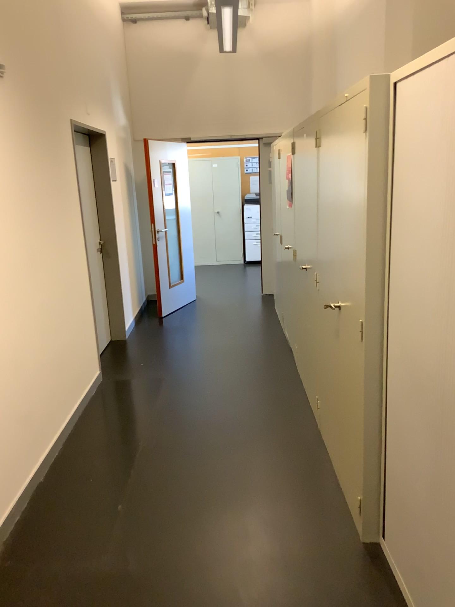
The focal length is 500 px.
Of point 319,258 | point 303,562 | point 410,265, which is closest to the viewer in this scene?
point 410,265

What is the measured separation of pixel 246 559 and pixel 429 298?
54.2 inches

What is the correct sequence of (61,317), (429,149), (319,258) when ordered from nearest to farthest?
(429,149) < (319,258) < (61,317)

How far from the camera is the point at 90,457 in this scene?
2984mm

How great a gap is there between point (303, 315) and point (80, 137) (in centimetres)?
237

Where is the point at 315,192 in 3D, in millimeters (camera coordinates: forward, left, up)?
(2865, -506, 597)

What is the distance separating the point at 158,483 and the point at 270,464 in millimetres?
623

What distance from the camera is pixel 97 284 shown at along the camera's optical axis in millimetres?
4418

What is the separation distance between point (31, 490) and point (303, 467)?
1436 mm

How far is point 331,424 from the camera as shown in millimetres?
2596

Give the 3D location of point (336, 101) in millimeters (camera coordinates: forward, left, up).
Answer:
(2205, -483, 855)

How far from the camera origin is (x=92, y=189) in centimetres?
457

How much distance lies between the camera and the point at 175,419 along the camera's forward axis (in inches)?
134

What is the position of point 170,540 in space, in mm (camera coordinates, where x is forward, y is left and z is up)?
(2260, 251, -1096)

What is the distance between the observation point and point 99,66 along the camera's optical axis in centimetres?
452

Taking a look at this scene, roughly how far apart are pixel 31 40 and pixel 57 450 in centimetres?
239

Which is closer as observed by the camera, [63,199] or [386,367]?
[386,367]

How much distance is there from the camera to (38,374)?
2773 mm

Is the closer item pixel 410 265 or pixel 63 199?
pixel 410 265

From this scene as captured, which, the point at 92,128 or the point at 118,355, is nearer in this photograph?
the point at 92,128

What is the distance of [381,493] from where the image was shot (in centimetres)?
211

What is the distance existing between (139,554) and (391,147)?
194 centimetres

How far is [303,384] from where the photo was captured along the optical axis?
3.67m
